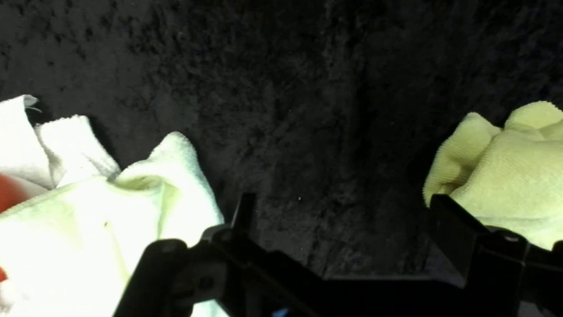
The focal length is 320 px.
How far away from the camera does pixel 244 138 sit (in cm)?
27.3

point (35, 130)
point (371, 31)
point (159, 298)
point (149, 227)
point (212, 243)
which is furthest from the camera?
point (35, 130)

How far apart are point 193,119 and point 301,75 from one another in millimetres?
98

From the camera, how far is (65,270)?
0.23 meters

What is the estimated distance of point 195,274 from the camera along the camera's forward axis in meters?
0.11

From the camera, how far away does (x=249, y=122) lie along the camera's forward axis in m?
0.27

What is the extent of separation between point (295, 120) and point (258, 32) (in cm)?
7.5

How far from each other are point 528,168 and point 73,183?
30.7cm

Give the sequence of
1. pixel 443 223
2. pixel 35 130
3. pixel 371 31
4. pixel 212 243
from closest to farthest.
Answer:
pixel 212 243 < pixel 443 223 < pixel 371 31 < pixel 35 130

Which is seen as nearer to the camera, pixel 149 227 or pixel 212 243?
pixel 212 243

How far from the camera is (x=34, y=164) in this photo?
26.4 centimetres

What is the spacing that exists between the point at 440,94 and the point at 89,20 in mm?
285

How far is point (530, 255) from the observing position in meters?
0.11

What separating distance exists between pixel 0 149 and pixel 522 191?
14.68 inches

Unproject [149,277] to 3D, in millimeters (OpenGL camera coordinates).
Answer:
(-38, -34, -93)

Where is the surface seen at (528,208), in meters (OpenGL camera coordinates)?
(0.143, -0.028, -0.188)

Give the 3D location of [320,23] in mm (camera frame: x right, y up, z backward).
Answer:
(29, 105, -249)

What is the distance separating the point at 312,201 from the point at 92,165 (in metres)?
0.19

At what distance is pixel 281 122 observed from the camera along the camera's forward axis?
0.27 meters

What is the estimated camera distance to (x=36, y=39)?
26.5 centimetres

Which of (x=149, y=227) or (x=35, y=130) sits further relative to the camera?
(x=35, y=130)

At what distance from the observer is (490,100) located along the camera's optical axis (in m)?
0.25

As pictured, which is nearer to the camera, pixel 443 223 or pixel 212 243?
pixel 212 243
